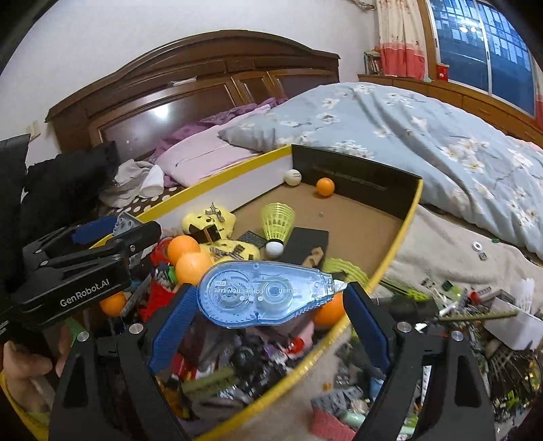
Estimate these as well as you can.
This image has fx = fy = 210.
Is the spot at (430,120) less than 30 inches from the camera? Reply YES or NO.
YES
Measure the spot at (271,216) to the spot at (418,325), straight line. In inches, please. Number only.
10.2
The spot at (233,348) and the spot at (329,135): which one is nearer to the camera?
spot at (233,348)
